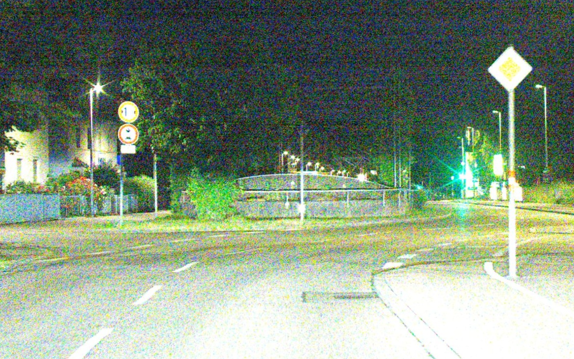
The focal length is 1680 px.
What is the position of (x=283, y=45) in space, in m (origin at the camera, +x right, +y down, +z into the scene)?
(-0.10, -4.12, 51.96)

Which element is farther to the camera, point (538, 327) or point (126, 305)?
point (126, 305)

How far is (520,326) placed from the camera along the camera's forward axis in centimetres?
1525

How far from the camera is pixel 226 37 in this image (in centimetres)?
5103

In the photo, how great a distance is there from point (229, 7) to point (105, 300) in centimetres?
3292

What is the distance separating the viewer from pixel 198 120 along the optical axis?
5166cm

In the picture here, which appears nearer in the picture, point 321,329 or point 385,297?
point 321,329

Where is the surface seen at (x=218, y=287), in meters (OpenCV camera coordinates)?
(-0.85, 1.33, 20.90)

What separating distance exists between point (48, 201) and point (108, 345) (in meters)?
51.5

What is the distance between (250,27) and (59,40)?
628 inches

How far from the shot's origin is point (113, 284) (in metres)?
22.0

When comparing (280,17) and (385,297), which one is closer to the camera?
(385,297)

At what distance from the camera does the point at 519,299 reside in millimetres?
18155

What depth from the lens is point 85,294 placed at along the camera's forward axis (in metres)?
20.3

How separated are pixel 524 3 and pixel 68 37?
1700 cm

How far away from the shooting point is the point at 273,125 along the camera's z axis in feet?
168

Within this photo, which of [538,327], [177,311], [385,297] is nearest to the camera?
[538,327]

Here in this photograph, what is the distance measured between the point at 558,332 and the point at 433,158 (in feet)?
187

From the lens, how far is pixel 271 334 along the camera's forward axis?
15100 mm

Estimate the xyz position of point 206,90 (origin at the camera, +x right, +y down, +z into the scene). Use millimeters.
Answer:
(-2443, -2672, 50863)

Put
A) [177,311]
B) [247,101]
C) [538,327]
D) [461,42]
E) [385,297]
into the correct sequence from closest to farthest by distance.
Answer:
[538,327] < [177,311] < [385,297] < [461,42] < [247,101]

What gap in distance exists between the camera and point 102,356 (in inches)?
525

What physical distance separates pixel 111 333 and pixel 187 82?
35815mm
